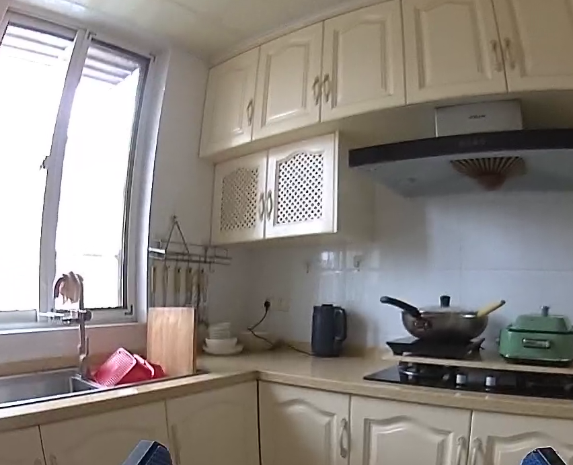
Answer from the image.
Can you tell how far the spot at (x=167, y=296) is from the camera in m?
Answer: ~1.86 metres
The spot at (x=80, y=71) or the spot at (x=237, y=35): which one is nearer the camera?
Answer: The spot at (x=80, y=71)
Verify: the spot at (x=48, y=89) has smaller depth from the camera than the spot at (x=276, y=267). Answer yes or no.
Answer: Yes
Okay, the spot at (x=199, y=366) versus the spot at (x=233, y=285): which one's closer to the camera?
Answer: The spot at (x=199, y=366)
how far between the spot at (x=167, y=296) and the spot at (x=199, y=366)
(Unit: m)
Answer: ~0.48 metres
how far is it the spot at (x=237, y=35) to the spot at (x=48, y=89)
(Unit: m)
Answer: ~0.99 metres
